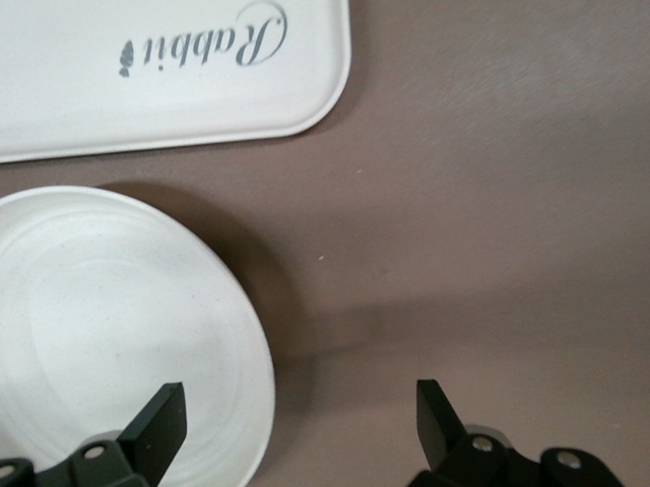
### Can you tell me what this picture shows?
It shows part of a round white dish and part of a white tray with upside-down lettering, seen from above with two black gripper fingers at the bottom edge.

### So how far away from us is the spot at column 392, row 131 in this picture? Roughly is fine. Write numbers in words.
Eighteen centimetres

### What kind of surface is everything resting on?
A plain, smooth brownish surface

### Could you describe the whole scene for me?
A white, round-cornered tray with grey decorative lettering that appears upside down sits at the upper left, and a round white dish with a raised rim is below it. Two black gripper fingers with metal screws reach in from the bottom, one of them over the dish. The right side is mostly bare brownish surface with soft shadows and a few tiny pale specks.

